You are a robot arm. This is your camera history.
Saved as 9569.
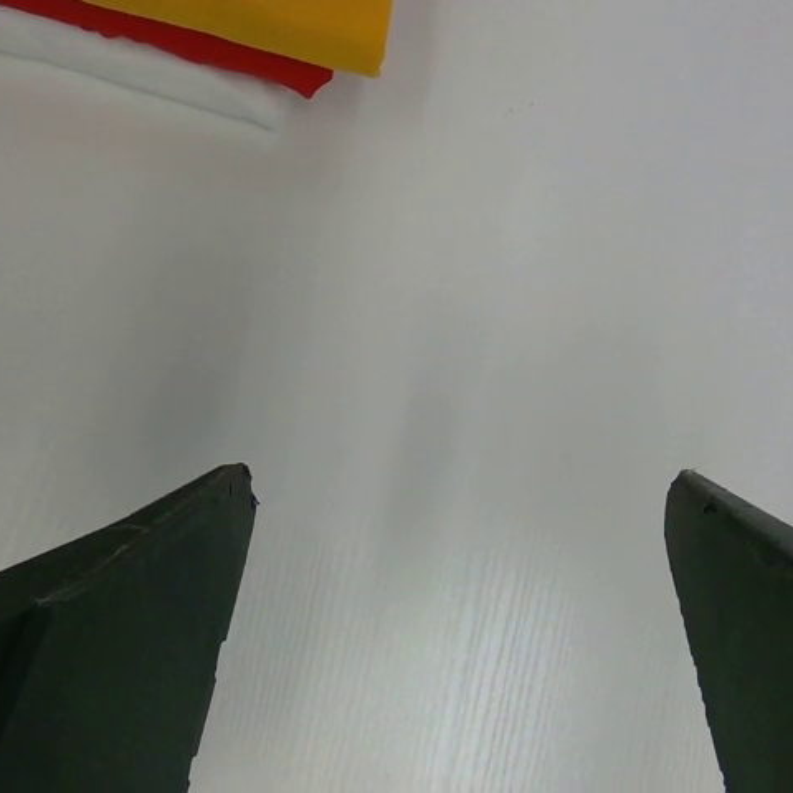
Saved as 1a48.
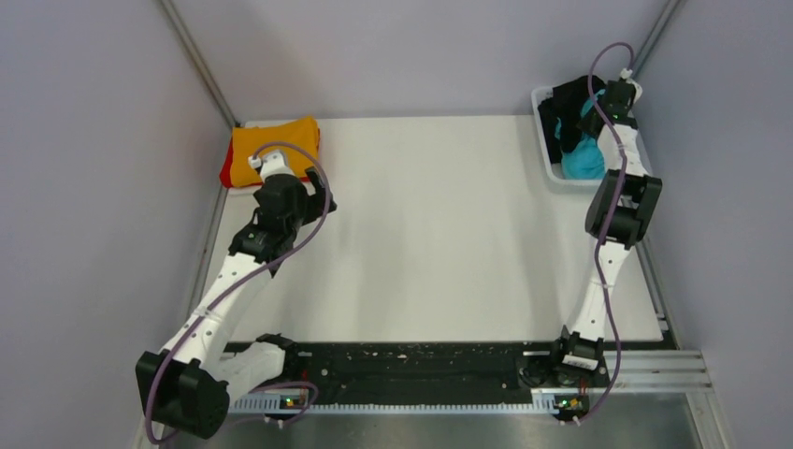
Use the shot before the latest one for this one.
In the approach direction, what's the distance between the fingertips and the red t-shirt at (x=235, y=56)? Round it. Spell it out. Twenty-two centimetres
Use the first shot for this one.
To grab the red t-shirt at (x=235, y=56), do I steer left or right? Left
